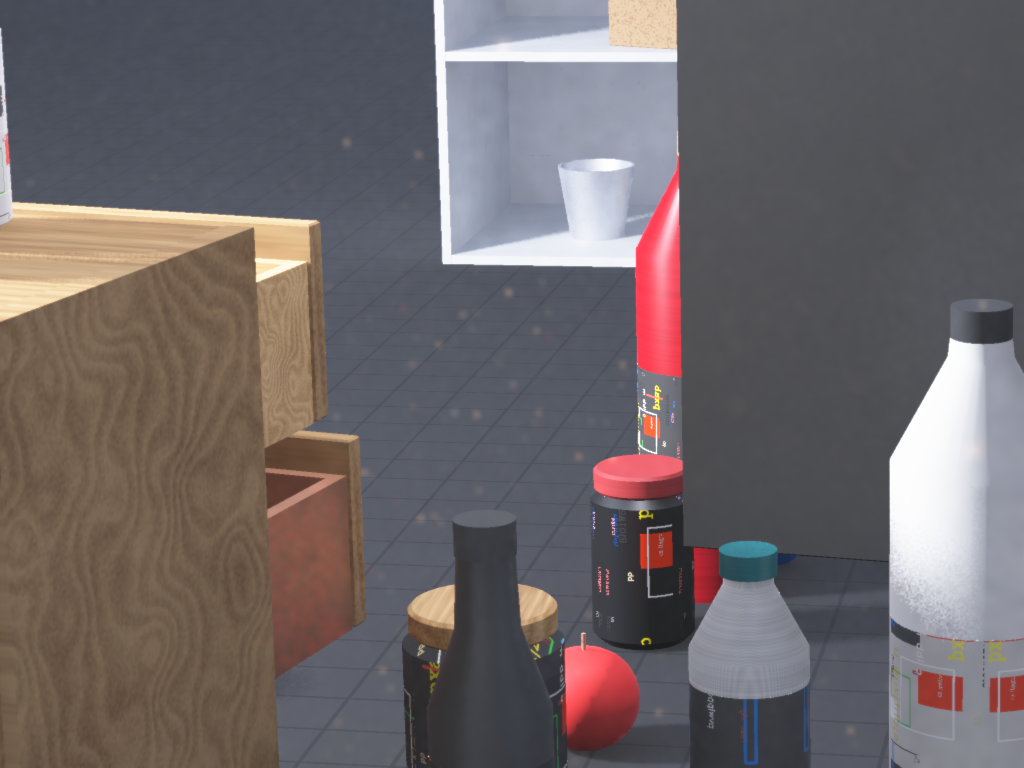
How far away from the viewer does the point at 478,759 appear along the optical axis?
145.6cm

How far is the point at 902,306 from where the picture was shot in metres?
1.660

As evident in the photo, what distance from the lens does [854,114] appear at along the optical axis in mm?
1644

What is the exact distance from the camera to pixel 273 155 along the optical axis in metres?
3.900

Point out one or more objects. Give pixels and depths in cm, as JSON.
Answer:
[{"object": "jar", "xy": [640, 554], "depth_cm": 196.5}]

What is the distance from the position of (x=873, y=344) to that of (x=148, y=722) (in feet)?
1.596

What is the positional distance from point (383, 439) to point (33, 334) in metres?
1.248

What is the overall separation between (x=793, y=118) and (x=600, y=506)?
1.298 ft

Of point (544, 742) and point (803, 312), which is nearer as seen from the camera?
point (544, 742)

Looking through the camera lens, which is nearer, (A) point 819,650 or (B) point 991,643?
(B) point 991,643

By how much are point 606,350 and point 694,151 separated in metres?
1.133

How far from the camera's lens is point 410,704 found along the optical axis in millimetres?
1597

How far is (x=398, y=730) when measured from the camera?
1854mm

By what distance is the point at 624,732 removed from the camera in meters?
1.800

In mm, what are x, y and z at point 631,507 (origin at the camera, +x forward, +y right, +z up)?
(1960, 75, -78)

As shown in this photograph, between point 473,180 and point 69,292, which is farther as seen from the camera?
point 473,180

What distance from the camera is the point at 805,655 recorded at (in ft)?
5.239

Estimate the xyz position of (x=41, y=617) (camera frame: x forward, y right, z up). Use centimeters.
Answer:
(129.9, -19.6, -9.7)
